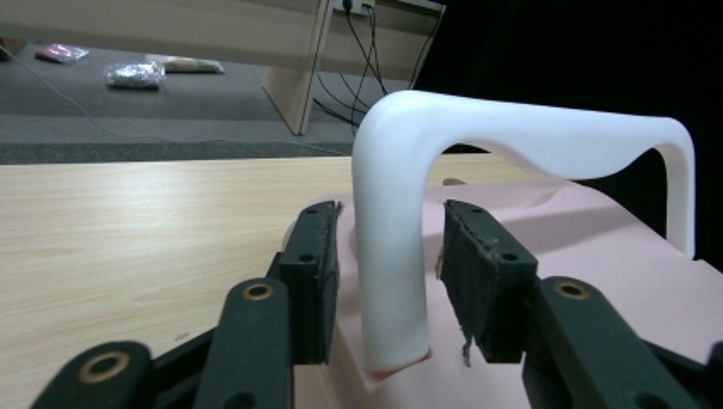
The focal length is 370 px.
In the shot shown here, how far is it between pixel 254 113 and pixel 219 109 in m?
0.168

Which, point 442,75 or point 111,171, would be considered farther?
point 442,75

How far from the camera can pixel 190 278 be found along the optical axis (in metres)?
0.281

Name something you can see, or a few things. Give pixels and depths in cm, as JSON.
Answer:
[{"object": "white handle", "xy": [393, 256], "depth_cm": 8.8}]

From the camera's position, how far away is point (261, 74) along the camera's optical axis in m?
2.268

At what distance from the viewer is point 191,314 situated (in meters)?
0.259

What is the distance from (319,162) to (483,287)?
399 millimetres

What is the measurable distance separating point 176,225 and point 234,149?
1323 mm

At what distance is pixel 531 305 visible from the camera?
0.072 metres

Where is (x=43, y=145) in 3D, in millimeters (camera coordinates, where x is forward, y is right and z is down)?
(1276, -1105, -206)

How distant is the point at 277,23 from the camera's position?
1.422 metres

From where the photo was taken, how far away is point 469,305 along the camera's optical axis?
8.4cm

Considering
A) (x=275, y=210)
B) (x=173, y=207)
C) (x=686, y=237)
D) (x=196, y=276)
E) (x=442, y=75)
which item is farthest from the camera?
(x=442, y=75)

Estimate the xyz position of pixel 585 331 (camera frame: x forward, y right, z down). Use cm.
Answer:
(5.8, 3.5, 2.0)

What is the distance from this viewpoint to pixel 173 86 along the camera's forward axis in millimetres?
1858

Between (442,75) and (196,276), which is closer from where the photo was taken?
(196,276)

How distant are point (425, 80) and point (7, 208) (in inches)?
53.26

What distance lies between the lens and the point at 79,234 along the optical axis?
28.4 centimetres
